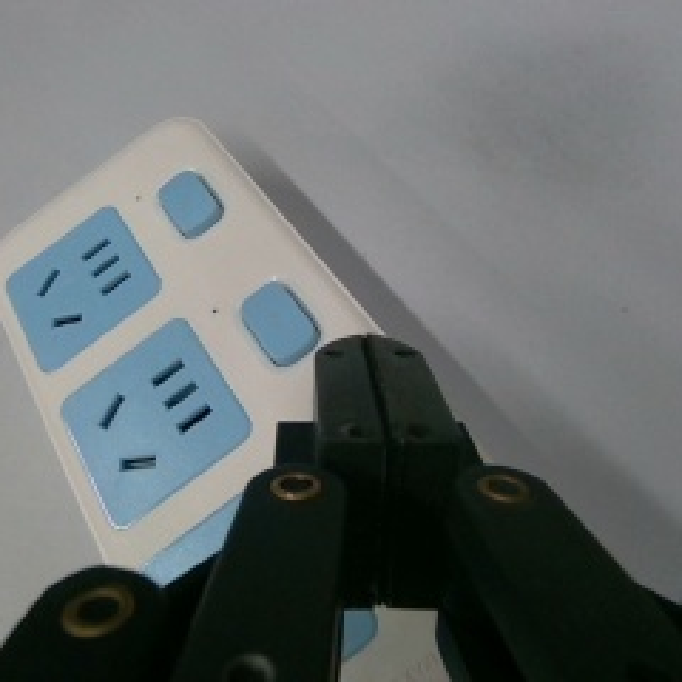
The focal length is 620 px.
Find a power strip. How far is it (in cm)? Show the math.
Location: (169, 296)
Opposite edges: (53, 443), (297, 234)
Apparent span = √((297 - 53)² + (443 - 234)²) = 321 px
Real span ≈ 7.0 cm
Distance = focal length × real span / apparent span = 620 × 7.0 / 321 = 13.5 cm
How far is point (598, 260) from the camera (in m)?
0.14
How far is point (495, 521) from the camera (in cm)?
6.4
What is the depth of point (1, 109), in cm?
23.9
